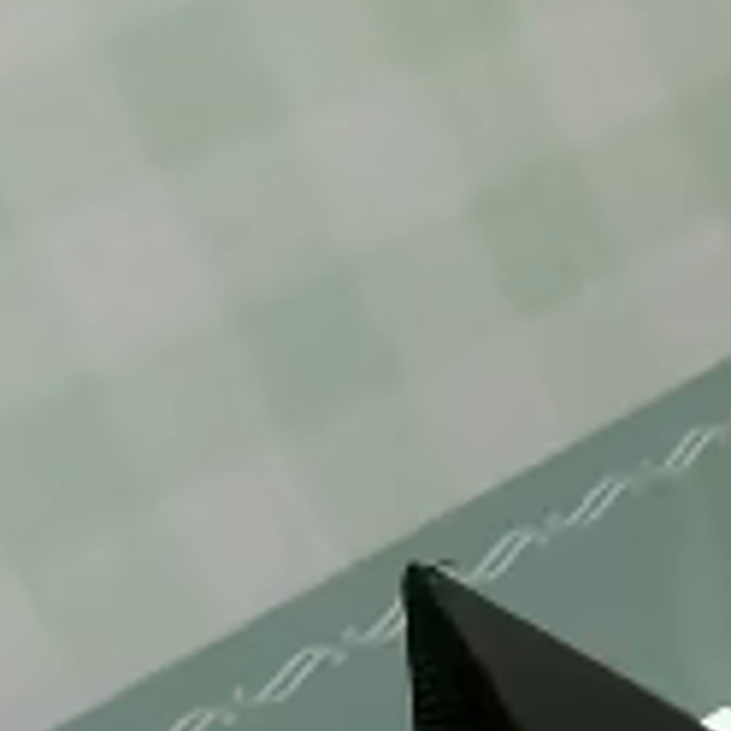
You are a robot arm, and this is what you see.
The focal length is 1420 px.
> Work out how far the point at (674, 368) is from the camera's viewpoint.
Around 17.4 in.
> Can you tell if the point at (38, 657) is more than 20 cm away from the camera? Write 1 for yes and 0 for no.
1
